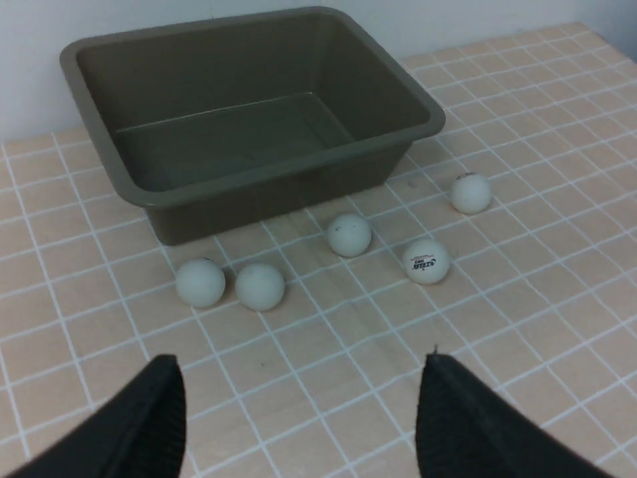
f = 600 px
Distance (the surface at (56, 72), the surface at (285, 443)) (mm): 404
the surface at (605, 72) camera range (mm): 834
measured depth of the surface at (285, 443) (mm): 421
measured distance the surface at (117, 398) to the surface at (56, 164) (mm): 533
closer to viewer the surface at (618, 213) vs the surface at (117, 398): surface at (117, 398)
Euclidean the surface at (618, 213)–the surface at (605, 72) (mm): 288
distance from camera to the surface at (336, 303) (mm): 509
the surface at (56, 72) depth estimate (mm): 564
